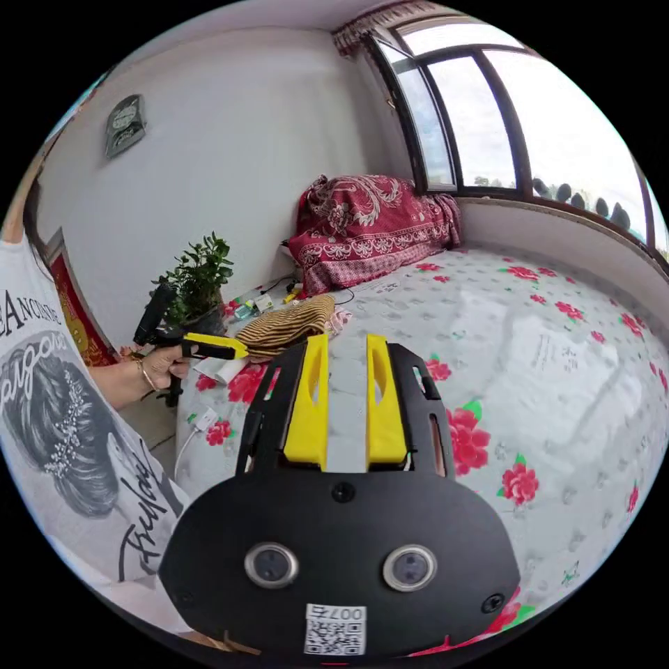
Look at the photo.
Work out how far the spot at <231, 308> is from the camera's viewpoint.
93.5 cm
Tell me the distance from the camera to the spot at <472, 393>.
30.5 cm
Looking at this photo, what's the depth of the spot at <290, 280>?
108.7 cm
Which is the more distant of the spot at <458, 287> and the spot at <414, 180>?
the spot at <414, 180>
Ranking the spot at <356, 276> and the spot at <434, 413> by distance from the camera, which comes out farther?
the spot at <356, 276>
